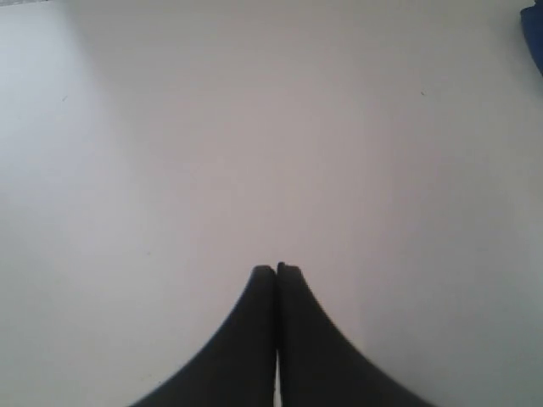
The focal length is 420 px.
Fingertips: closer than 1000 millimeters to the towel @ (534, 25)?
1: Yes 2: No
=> 1
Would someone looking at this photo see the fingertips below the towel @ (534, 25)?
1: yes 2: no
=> 1
